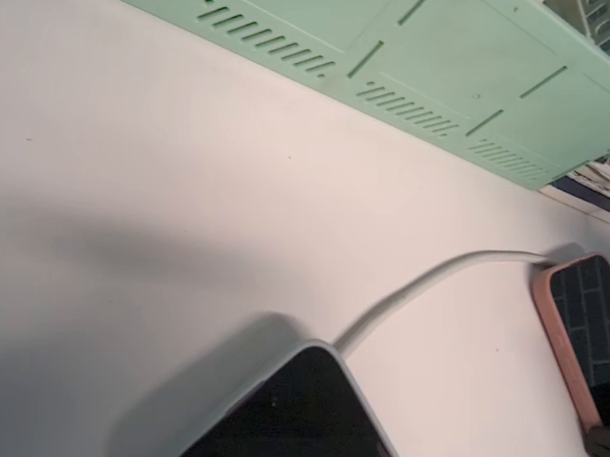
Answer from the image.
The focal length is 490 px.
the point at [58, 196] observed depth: 15.4 cm
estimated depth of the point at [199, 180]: 18.2 cm
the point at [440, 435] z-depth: 20.1 cm
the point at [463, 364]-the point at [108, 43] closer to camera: the point at [108, 43]
